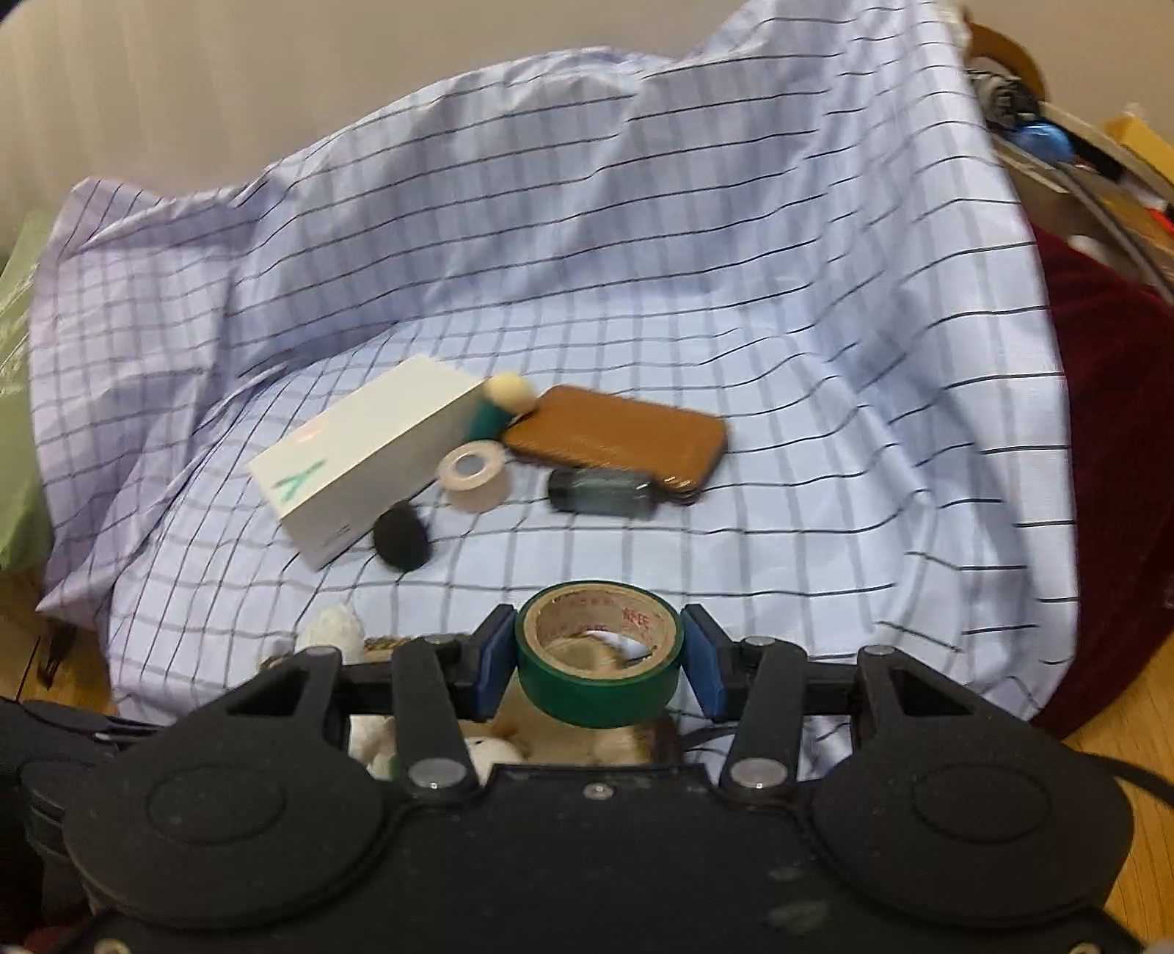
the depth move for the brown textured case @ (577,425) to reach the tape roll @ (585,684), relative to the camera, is closer
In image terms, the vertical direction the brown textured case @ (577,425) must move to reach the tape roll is down.
